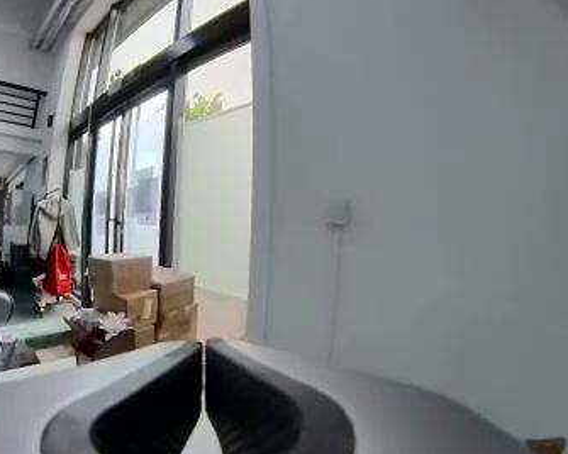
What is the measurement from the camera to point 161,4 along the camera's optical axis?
2.19m

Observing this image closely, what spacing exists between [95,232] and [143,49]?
229.0 cm

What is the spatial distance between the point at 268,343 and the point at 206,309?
2.631 feet

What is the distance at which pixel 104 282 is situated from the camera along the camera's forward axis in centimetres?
97.8

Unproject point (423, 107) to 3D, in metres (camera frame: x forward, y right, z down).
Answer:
(0.851, 0.504, -0.401)

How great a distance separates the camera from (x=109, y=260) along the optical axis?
38.06 inches

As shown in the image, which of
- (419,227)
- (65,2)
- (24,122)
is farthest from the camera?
(24,122)

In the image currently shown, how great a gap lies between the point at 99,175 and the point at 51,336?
7.683ft

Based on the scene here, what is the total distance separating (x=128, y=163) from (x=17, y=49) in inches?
184.25

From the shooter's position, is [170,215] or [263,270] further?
[170,215]

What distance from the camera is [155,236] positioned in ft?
6.31

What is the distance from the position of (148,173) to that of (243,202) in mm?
1061

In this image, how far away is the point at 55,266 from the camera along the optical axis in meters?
2.04

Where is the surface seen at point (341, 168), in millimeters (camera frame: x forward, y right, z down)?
(981, 220, -216)

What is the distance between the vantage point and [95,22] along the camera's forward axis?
113.09 inches

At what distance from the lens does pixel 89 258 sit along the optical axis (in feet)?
3.29

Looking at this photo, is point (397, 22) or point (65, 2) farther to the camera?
point (65, 2)

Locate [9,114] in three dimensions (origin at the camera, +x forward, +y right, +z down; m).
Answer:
(2.748, -4.971, -2.191)

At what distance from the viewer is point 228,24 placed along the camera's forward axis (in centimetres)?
151.4

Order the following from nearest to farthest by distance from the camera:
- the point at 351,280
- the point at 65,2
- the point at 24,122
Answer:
the point at 351,280, the point at 65,2, the point at 24,122

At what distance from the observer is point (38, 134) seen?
316.9 centimetres

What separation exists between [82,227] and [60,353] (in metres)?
2.46

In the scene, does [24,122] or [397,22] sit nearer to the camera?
[397,22]
